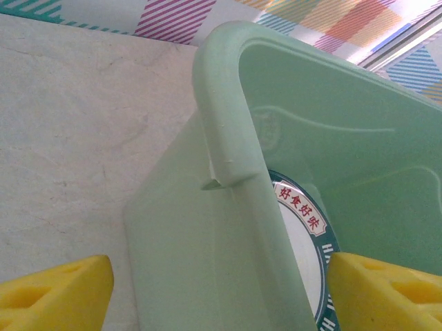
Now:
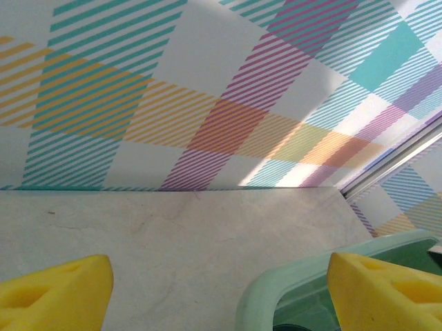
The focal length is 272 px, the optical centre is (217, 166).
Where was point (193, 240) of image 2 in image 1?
[169, 90]
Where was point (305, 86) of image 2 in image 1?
out of view
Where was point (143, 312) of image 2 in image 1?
[109, 146]
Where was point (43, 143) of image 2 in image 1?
out of view
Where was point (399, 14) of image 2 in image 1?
out of view
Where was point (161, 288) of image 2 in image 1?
[130, 128]
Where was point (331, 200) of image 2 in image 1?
hidden
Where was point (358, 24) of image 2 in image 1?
out of view
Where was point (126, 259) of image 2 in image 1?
[90, 95]
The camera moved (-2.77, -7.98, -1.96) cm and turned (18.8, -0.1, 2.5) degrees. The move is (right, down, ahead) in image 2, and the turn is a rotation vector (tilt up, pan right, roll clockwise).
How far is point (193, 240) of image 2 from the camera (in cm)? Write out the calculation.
Match in image 1: (169, 90)
Lens distortion: small
Without the rotation = (169, 90) rotated by (-18.8, 0.1, -2.5) degrees = (170, 183)
Disparity in y = 183 - 240 = -57 px
Pixels from centre = 183 - 166 = 17 px
Depth = (focal length × move down - pixels from centre × move ahead) / disparity = (272 × (-7.98) - 17 × (-1.96)) / (-57) = (-2170.56 - (-33.32)) / (-57) = -2137.24 / (-57) = 37.5 cm
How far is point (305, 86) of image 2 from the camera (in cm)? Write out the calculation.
Match in image 1: out of view, so can't triangulate
Depth by eye ≈ 36.0 cm
